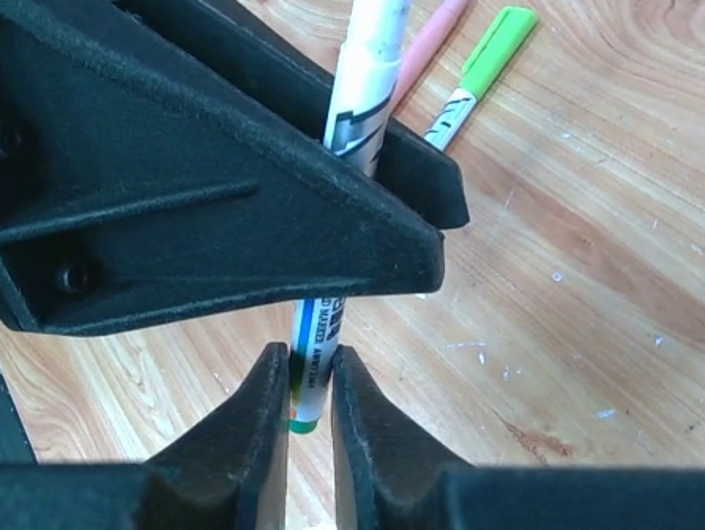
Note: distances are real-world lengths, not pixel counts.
The distance separating pixel (415, 305) and pixel (16, 2) is roughly 18.9 centimeters.
Pixel (412, 234) lies at roughly 10.3 centimeters from the camera.
Pixel (311, 169) is at a depth of 9.8 centimeters.
Measured from the camera, pixel (688, 431) is 19.5 centimeters away.
The z-distance from the camera to pixel (235, 18) is 11.0 centimeters.
The actual distance between pixel (311, 169) and pixel (235, 18) is close to 3.5 centimeters.
Between pixel (505, 117) and pixel (16, 2), the one that lies farther from the camera is pixel (505, 117).
